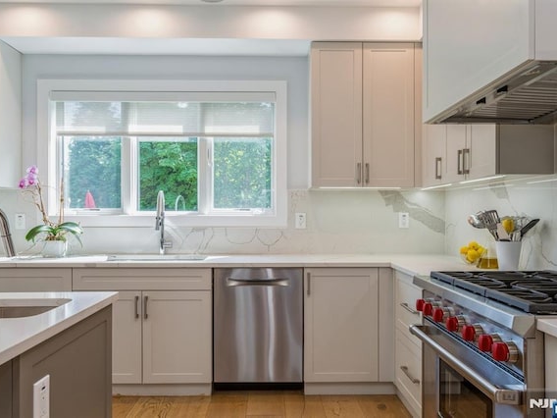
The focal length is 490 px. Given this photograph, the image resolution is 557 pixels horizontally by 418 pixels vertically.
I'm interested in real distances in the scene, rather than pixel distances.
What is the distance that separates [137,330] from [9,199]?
1.51 metres

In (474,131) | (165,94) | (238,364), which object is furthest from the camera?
(165,94)

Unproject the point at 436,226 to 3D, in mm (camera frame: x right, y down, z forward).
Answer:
(1187, 129, 3664)

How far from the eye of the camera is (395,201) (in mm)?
3664

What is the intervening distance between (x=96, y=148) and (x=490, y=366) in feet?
10.3

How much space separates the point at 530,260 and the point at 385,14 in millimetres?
1849

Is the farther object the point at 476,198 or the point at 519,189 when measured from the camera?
the point at 476,198

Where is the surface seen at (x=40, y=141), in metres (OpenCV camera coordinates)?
(-1.76, -0.50, 3.60)

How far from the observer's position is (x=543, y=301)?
1.48 metres

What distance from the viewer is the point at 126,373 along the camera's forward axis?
3.05m

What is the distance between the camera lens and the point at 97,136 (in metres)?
3.67

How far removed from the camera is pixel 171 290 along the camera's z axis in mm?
3055

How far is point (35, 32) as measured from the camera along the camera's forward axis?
3.22 meters

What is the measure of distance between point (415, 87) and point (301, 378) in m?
2.07

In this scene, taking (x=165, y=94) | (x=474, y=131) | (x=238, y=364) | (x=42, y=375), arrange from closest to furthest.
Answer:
(x=42, y=375), (x=474, y=131), (x=238, y=364), (x=165, y=94)

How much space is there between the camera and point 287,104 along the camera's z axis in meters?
3.65

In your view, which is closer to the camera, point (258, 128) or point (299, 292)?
point (299, 292)

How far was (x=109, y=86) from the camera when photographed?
3.60 metres

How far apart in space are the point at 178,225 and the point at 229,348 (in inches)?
40.8

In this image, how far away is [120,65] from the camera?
362 cm

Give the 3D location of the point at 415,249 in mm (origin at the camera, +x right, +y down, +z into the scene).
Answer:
(1025, 305, 3659)

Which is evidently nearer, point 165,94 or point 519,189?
point 519,189

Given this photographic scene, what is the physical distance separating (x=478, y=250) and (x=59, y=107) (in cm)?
308
